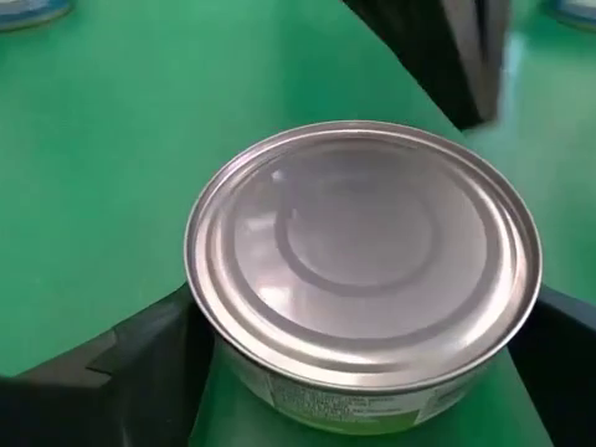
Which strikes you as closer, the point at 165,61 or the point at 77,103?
the point at 77,103

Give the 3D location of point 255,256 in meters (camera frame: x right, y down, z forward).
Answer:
(-0.009, 0.007, 0.090)

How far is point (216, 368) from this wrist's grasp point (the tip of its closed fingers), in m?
0.046

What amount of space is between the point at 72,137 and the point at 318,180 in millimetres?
136

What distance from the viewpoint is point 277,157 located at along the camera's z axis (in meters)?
0.108

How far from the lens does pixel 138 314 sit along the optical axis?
3.28 inches

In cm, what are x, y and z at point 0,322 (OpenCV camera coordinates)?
(-8.6, 2.9, 12.2)

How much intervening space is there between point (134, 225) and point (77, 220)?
0.069 ft

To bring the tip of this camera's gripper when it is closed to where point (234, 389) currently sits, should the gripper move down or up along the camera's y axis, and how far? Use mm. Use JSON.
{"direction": "down", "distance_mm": 25}

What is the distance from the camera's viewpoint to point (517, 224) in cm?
8.9

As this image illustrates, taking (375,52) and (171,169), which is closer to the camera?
(171,169)

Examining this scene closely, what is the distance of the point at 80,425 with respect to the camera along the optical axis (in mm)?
55

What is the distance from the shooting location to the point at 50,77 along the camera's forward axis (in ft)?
0.732

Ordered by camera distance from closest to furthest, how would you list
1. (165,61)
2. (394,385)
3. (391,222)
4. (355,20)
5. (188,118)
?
(394,385) < (391,222) < (188,118) < (165,61) < (355,20)

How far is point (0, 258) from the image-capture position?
138 mm

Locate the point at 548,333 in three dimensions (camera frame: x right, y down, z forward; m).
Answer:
(0.052, 0.023, 0.080)

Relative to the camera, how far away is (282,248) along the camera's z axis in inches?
3.61

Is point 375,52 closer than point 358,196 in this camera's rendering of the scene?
No

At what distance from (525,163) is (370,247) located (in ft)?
0.393

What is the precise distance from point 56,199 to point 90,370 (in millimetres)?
117

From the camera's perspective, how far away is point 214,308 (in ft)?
0.272

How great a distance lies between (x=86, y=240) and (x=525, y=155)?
0.597 ft

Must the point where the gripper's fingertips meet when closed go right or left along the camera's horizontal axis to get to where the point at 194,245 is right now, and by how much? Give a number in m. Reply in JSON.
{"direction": "left", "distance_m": 0.041}

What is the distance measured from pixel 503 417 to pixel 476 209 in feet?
0.181

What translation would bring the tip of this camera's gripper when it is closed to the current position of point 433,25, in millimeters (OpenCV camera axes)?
(21, -76, 5)

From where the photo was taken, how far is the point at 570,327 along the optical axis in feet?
0.241

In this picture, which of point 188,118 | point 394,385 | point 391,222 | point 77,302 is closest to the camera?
point 394,385
